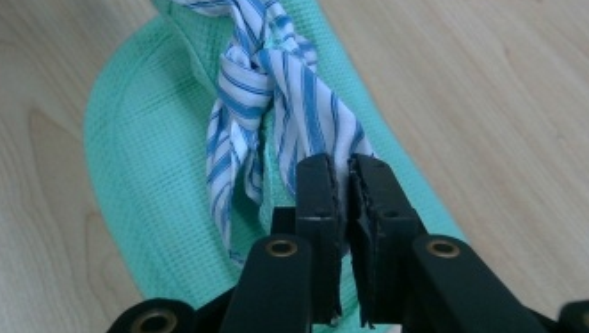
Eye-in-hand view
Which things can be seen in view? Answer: A teal woven item, a knotted blue-and-white striped cloth strip, a black gripper and a wood-grain surface.
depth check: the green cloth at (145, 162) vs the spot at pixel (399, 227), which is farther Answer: That would be the green cloth at (145, 162).
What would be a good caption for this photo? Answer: A robot gripper reaches for a striped fabric tie on a teal woven item.
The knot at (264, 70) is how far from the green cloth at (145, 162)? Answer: That's roughly 3.4 inches.
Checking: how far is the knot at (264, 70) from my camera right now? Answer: Around 3.9 inches.
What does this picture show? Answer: A black gripper is over a teal, woven-textured item with a knotted blue-and-white striped cloth strip, on a light wood-grain surface.
